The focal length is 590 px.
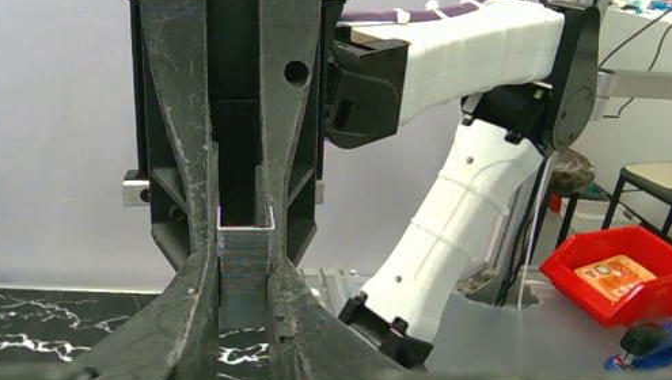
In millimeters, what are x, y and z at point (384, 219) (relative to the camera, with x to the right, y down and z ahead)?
(65, 41, 833)

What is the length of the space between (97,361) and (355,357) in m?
0.04

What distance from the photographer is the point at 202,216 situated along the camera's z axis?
0.536ft

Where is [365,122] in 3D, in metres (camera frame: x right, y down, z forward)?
(0.015, -0.037, 0.335)

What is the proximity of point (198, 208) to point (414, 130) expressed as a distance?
0.64 meters

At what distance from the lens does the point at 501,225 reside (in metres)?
0.85

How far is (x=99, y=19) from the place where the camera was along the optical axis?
645 mm

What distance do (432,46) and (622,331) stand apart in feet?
2.04

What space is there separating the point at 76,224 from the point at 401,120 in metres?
0.54

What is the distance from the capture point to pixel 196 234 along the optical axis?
0.522 ft

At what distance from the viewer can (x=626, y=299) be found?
2.721 ft

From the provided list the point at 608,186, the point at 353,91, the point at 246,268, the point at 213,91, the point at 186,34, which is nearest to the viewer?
the point at 246,268

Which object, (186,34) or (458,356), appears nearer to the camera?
(186,34)

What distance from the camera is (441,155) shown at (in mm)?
805

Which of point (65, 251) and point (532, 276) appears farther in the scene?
point (532, 276)

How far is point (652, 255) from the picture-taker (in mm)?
944

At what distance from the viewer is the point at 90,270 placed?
2.539 ft

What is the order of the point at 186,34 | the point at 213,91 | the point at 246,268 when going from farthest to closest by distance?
the point at 213,91, the point at 186,34, the point at 246,268

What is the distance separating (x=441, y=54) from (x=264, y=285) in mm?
291

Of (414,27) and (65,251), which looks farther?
(65,251)

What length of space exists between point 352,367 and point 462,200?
18.10 inches

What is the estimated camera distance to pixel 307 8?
19.2 cm

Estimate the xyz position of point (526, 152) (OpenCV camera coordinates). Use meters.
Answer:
(0.158, -0.031, 0.522)
